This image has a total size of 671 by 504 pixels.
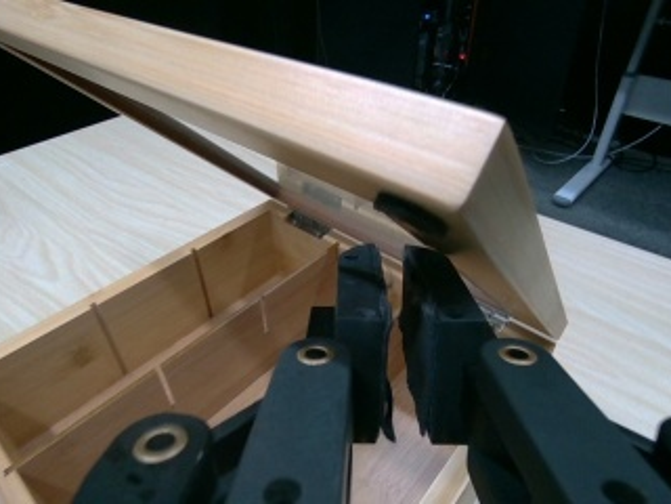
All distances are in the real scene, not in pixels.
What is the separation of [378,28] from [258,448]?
1.848 meters

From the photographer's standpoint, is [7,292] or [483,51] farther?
[483,51]

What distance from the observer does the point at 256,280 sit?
37.5 cm

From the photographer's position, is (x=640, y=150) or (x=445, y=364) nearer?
(x=445, y=364)

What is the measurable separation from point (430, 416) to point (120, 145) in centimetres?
64.0

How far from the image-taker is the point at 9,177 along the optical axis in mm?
551

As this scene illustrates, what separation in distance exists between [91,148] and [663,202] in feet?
6.175

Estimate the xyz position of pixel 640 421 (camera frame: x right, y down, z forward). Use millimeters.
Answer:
(196, 109, 285)

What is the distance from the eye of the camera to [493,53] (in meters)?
1.999

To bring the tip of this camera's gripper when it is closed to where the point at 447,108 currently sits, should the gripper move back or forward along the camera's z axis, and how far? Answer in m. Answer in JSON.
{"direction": "back", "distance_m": 0.053}

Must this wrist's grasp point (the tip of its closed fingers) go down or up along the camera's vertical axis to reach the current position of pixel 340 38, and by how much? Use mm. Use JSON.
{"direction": "up", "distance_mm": 830}

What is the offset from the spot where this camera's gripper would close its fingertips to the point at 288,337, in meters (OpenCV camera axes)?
(-0.044, 0.051, 0.200)

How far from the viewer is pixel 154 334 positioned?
1.033 feet

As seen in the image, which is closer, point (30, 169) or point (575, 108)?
point (30, 169)

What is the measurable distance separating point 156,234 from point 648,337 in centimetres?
44.0

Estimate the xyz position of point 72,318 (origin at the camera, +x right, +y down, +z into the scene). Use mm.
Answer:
(-150, 38, 263)

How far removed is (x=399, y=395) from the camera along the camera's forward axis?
0.979 feet

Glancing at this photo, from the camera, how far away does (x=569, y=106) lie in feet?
6.691

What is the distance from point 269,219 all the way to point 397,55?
156.9 centimetres

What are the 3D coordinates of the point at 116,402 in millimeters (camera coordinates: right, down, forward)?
(-106, 72, 222)

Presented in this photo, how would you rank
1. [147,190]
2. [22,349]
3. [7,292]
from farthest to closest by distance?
[147,190] > [7,292] > [22,349]

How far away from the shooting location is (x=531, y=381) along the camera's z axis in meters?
0.064

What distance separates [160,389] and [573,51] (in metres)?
2.096

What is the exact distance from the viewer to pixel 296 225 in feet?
1.103

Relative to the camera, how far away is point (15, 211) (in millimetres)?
492

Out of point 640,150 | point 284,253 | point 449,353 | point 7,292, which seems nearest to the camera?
point 449,353

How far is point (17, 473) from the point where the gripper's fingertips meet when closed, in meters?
0.187
